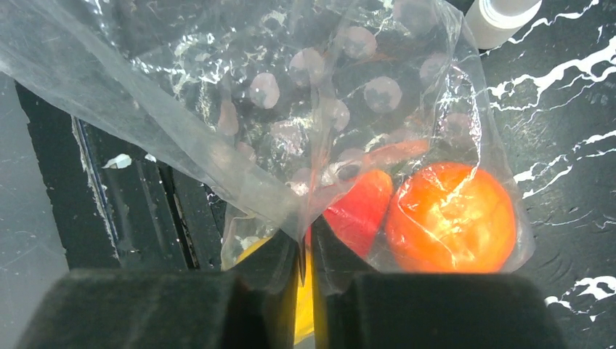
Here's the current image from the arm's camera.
Q1. Fingertips: closer than 4 cm to the orange seen at (450, 225)?
A1. no

